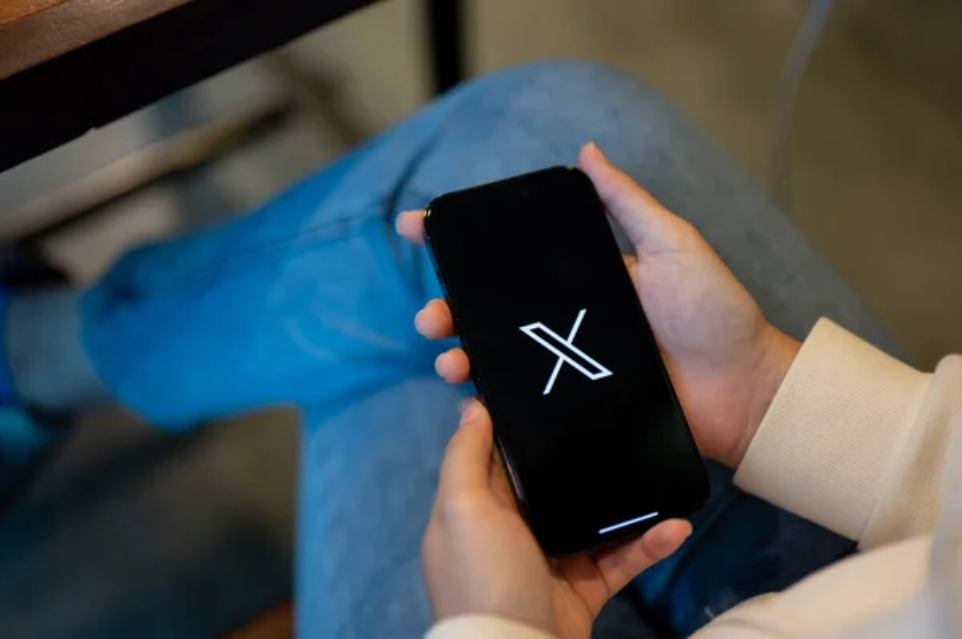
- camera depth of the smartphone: 554 millimeters
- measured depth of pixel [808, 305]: 612 millimeters
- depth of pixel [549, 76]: 645 millimeters
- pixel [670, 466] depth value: 546 millimeters
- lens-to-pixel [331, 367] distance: 621 millimeters
